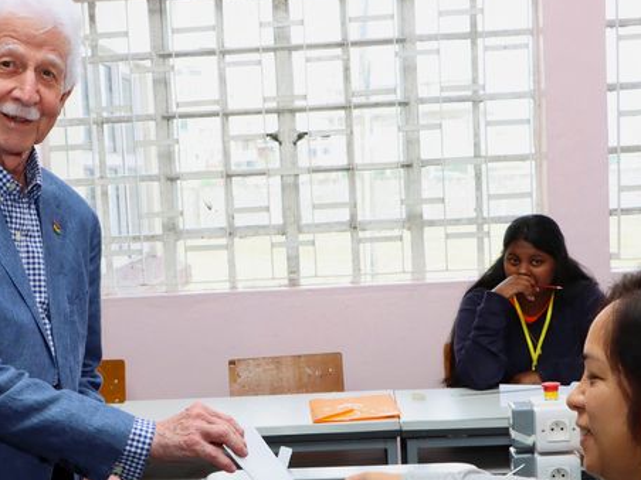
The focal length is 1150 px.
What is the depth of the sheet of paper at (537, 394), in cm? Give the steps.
Opposite edges: (498, 396), (567, 395)
Actual span ≈ 20.5 cm
Apparent span = √((567 − 498)² + (396 − 395)²) = 69 px
Depth = focal length × actual span ÷ apparent span = 1150 × 20.5 ÷ 69 = 341.7 cm
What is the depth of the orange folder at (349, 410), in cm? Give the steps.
Opposite edges: (309, 410), (398, 406)
Actual span ≈ 25.3 cm
Apparent span = √((398 − 309)² + (410 − 406)²) = 89 px
Depth = focal length × actual span ÷ apparent span = 1150 × 25.3 ÷ 89 = 326.9 cm
